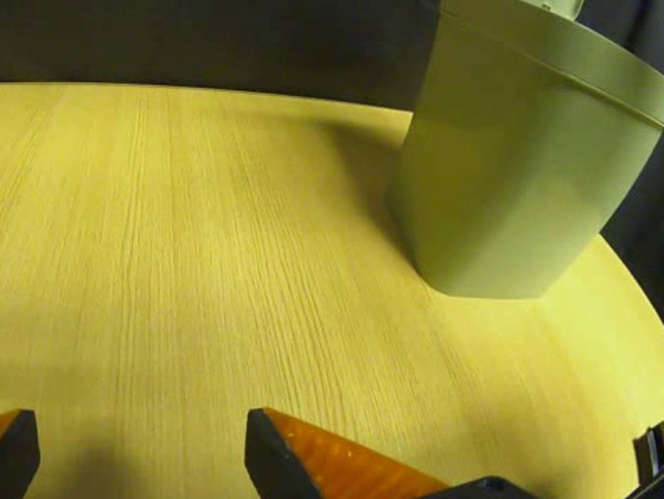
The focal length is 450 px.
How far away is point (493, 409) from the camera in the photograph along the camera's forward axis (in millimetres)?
328

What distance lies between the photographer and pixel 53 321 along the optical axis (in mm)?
267

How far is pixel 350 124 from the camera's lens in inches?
26.41

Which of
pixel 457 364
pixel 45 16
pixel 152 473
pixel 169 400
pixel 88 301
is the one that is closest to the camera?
pixel 152 473

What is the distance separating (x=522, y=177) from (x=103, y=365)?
33.6 cm

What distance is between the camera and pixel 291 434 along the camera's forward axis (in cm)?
13.6

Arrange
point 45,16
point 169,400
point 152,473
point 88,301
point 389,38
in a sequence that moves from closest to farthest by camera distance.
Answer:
point 152,473
point 169,400
point 88,301
point 45,16
point 389,38

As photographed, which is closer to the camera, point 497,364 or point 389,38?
point 497,364

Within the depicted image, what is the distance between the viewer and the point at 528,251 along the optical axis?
1.288ft

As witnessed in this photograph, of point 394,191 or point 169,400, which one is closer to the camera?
point 169,400

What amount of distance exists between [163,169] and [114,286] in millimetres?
190

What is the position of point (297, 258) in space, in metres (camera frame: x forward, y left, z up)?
(0.404, 0.031, -0.009)

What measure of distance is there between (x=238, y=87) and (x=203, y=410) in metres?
0.52

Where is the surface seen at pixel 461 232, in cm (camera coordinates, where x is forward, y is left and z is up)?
(38.0, -11.5, 1.5)

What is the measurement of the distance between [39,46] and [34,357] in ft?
1.59

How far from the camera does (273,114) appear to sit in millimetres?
629

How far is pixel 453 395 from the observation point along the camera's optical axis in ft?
1.09

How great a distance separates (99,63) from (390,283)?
49.1 cm

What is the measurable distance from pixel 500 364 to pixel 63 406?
1.136 ft

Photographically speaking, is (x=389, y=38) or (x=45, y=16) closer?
(x=45, y=16)

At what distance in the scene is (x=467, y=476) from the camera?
10.79 inches

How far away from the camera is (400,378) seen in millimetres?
332

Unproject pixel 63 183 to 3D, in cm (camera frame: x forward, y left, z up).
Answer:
(38.2, 26.0, 7.4)
